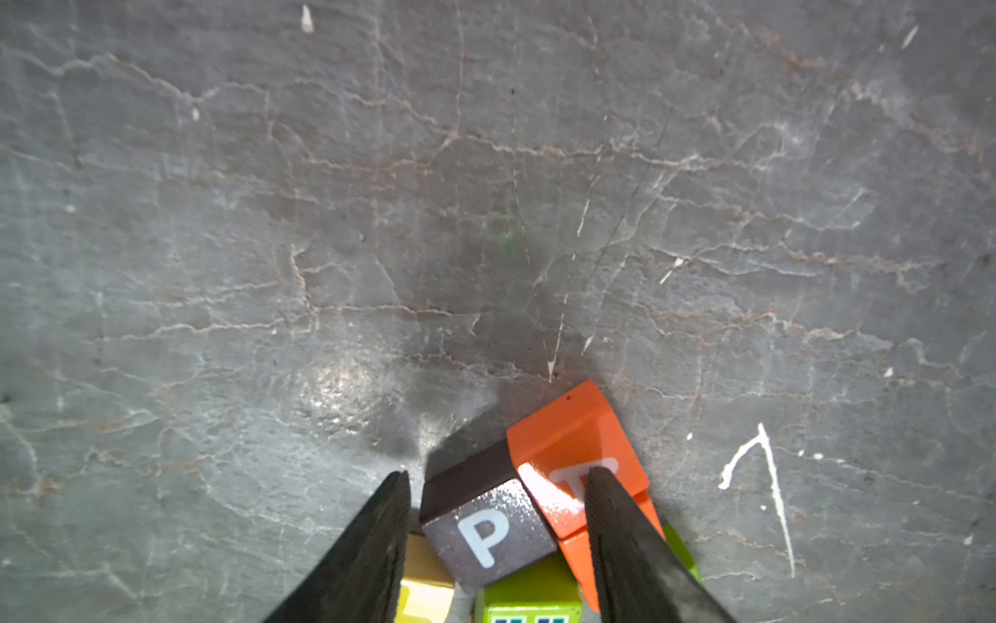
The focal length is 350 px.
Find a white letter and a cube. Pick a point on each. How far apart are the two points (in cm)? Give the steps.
White letter: pixel (489, 515), depth ≈ 9.7 cm
Cube: pixel (537, 595), depth ≈ 10.5 cm
Difference across the image ≈ 3.1 cm
Depth difference = 10.5 - 9.7 = 0.8 cm
Distance = sqrt(difference across the image^2 + depth difference^2) = sqrt(3.1^2 + 0.8^2) = 3.2 cm
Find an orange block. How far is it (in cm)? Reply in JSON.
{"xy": [576, 546], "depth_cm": 10.2}
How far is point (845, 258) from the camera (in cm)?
10.5
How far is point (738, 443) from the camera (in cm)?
11.6
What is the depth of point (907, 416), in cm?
12.1
